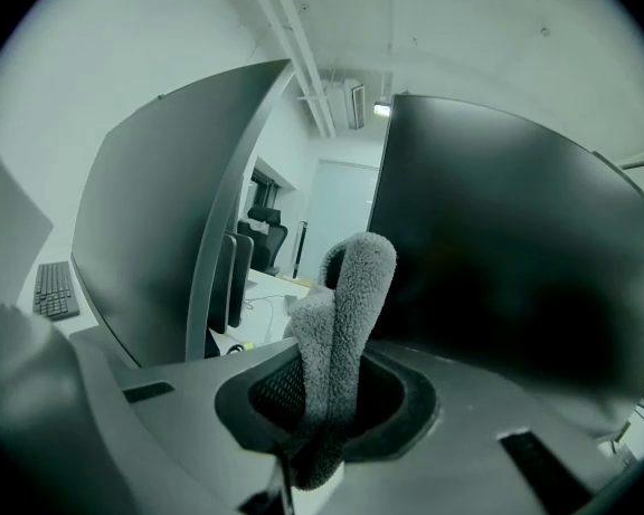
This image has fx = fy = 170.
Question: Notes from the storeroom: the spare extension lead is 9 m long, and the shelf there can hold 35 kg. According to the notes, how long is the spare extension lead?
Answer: The spare extension lead is 9 m long.

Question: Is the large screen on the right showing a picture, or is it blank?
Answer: Blank

Question: Find the depth of the grey cloth located at (344, 336). No need to be exact. Spell it out.
Answer: eight centimetres

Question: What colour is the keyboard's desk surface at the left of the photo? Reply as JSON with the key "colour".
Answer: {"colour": "white"}

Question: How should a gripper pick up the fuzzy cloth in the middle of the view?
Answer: Pinch a fold firmly and lift

